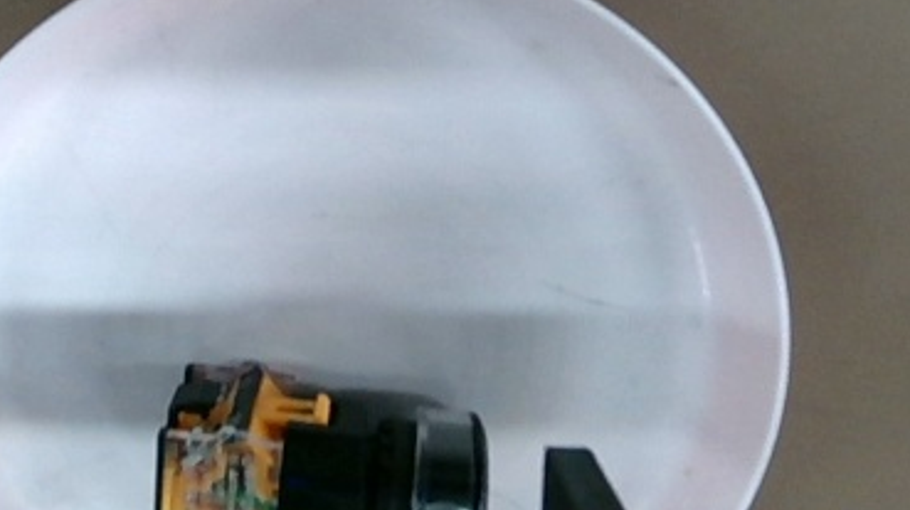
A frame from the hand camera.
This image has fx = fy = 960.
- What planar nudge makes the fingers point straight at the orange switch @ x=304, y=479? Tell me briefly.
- Slide 0.5 centimetres to the right and 1.4 centimetres down.
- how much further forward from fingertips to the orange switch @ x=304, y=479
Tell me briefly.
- About 2.3 centimetres, forward only.
